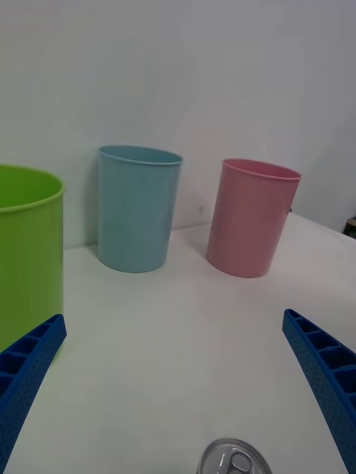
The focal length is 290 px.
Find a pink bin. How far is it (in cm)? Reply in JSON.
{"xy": [251, 209], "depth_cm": 56.9}
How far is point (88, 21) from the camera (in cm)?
48.3
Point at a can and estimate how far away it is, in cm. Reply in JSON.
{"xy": [222, 455], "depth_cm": 20.5}
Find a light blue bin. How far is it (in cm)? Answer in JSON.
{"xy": [136, 196], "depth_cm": 51.8}
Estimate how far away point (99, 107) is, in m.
0.553
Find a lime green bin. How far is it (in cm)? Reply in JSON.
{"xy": [31, 211], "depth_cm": 26.3}
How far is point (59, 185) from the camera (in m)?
0.337
